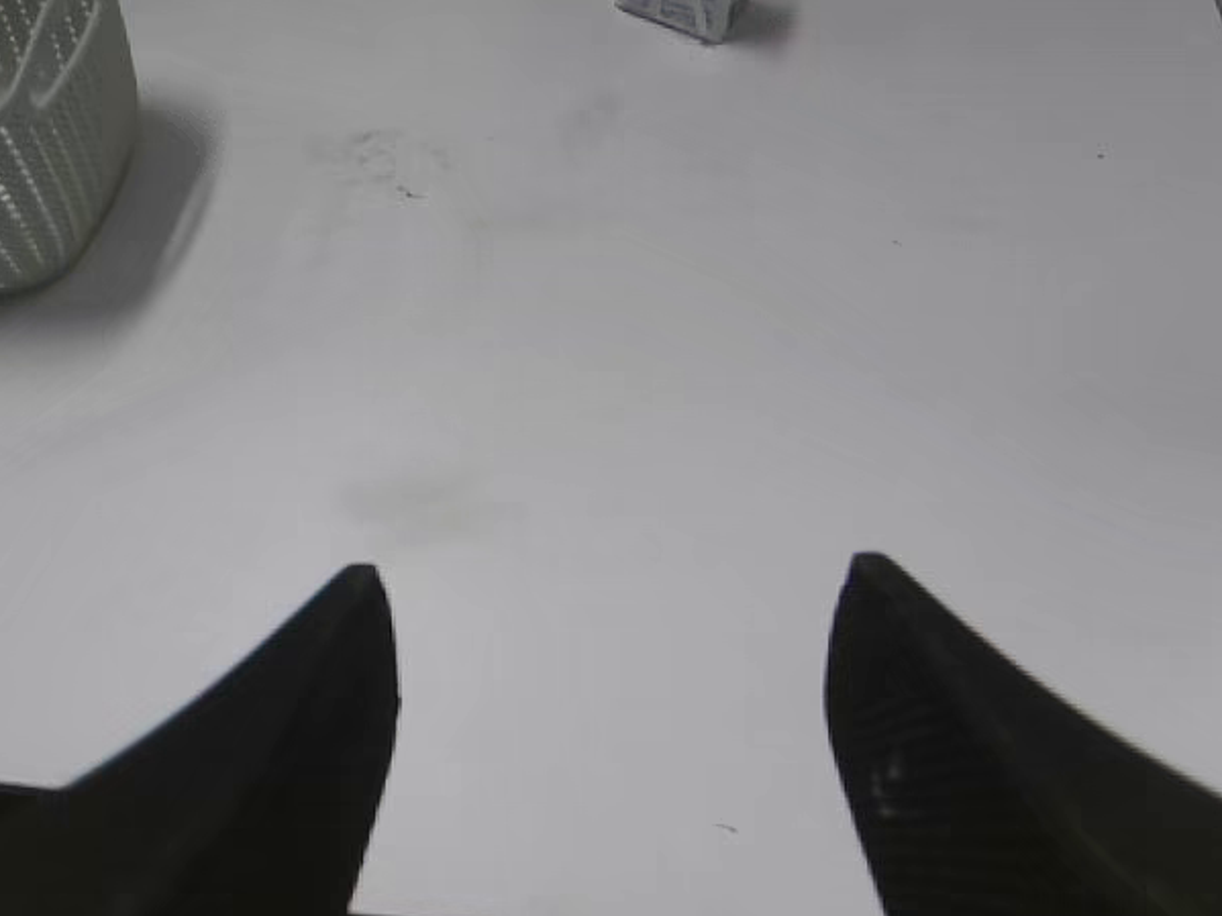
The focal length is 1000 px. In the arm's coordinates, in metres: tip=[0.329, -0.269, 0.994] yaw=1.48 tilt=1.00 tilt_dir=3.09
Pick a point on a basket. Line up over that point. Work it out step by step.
Basket: at (56, 100)
Where the gripper would land: (659, 900)
Offset right in the picture ≈ -0.204 m
Offset up in the picture ≈ 0.258 m
Picture right, in the arm's axes = (cos(yaw), sin(yaw)) = (cos(1.48), sin(1.48)) = (0.091, 0.996)
Picture up, in the arm's axes = (-sin(yaw), cos(yaw)) = (-0.996, 0.091)
Move = offset right × picture right + offset up × picture up = -0.204 × (0.091, 0.996) + 0.258 × (-0.996, 0.091) = (-0.276, -0.180) m
New position = tip + move = (0.329, -0.269) + (-0.276, -0.180) = (0.053, -0.449) m
Length of the move = √((-0.276)² + (-0.180)²) = 0.330 m
Already lined up (within 0.02 m)? 0.330 ≥ 0.02, so no
